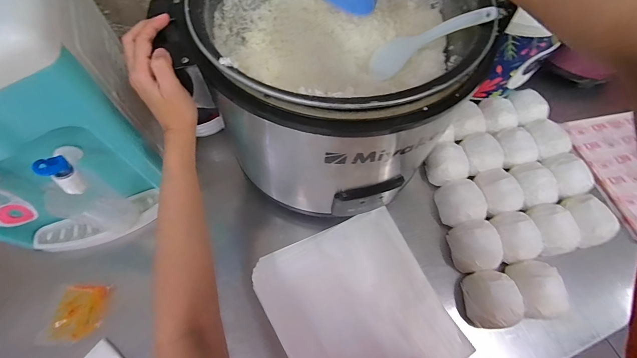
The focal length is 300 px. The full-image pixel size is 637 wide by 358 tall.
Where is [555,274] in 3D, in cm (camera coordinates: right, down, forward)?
(36.8, 14.9, 45.8)

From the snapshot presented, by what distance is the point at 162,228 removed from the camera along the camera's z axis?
0.967 feet

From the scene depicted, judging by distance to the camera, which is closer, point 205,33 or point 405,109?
point 405,109

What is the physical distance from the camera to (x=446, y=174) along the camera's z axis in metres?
0.554

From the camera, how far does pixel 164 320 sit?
0.256 metres

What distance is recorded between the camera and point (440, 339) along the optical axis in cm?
45.8

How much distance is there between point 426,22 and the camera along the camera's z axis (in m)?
0.442

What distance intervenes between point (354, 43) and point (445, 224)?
0.358 meters

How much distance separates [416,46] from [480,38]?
11.2 centimetres

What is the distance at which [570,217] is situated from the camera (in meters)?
0.516

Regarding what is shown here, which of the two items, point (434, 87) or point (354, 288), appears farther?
point (354, 288)

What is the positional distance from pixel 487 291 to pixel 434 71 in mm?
338

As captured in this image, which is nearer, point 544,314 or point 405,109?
point 405,109

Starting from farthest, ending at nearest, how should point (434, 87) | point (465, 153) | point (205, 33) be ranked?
point (465, 153) → point (205, 33) → point (434, 87)

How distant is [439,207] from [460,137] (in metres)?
0.158

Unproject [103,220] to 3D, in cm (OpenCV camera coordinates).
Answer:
(-33.9, 6.5, 46.5)

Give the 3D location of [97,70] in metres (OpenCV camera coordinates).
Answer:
(-0.265, -0.131, 0.354)

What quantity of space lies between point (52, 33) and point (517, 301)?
673mm

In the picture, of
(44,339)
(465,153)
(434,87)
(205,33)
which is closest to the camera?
(434,87)

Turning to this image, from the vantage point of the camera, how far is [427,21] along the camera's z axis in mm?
440

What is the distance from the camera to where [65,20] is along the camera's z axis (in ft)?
1.022

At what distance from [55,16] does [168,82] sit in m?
0.120

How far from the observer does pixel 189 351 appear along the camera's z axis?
25.6 centimetres
